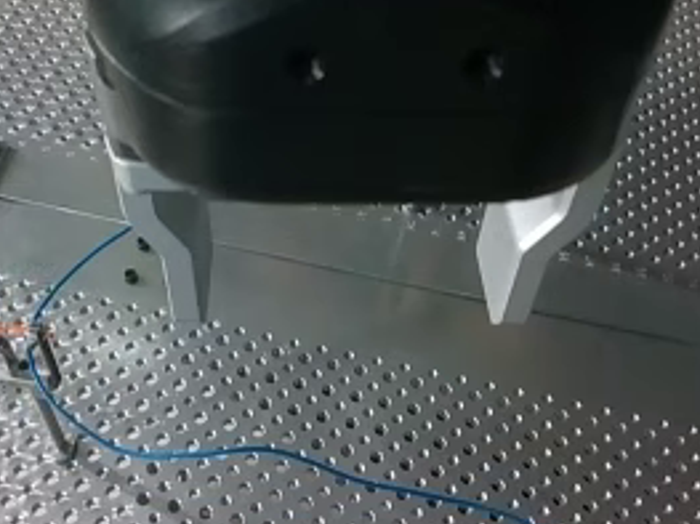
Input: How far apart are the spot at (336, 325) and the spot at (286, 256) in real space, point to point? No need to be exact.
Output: ~7 centimetres
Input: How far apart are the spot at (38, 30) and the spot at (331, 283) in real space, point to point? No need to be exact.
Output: ~36 centimetres
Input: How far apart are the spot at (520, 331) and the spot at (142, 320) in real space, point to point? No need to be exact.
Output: ~27 centimetres
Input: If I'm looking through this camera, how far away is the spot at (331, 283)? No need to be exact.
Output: 60 centimetres or so.
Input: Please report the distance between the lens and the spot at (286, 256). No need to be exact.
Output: The spot at (286, 256) sits about 61 centimetres away.
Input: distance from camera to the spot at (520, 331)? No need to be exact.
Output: It's about 60 centimetres away.
